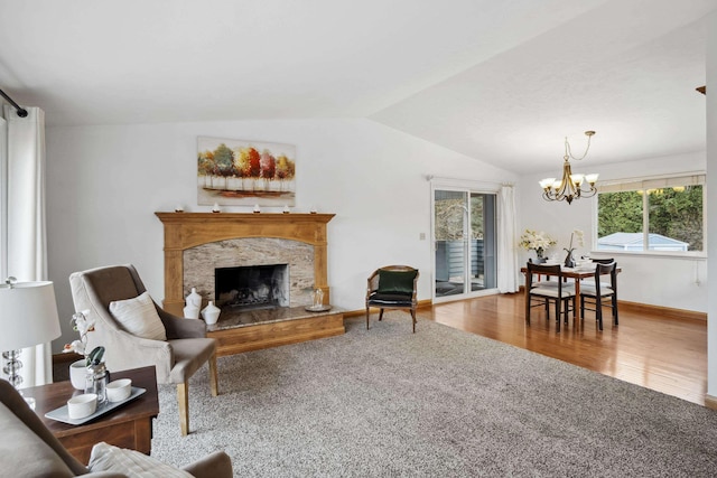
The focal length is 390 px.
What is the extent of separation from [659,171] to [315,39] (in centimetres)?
536

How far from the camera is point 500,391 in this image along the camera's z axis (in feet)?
9.69

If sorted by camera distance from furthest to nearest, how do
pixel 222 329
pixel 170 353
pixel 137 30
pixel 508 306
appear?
pixel 508 306, pixel 222 329, pixel 170 353, pixel 137 30

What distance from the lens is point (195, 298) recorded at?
13.3 ft

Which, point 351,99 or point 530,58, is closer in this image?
point 530,58

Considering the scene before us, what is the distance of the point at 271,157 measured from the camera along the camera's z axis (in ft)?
15.8

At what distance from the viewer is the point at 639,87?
3650 millimetres

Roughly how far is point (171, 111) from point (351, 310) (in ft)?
10.7

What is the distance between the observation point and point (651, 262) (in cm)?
555

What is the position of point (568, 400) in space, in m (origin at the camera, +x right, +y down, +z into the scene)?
(1.51, 1.16, 2.78)

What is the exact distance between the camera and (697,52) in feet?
9.92

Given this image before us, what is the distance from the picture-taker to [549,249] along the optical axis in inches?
272

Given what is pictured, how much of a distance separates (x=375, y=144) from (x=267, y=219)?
1964 mm

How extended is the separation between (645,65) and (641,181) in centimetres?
297

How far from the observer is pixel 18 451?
644mm

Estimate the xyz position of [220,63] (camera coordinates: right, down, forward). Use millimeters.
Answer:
(-948, -1205, 2654)

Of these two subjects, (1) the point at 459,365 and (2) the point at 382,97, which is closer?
(1) the point at 459,365

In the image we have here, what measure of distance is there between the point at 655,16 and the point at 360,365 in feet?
11.4

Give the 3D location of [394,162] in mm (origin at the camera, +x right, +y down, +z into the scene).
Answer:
(540, -1130, 5746)

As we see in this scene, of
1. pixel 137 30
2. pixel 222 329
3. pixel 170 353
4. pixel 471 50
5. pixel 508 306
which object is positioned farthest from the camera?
pixel 508 306

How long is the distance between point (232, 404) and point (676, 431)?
2.87 m

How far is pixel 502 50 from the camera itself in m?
3.22

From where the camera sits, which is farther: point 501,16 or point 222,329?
point 222,329
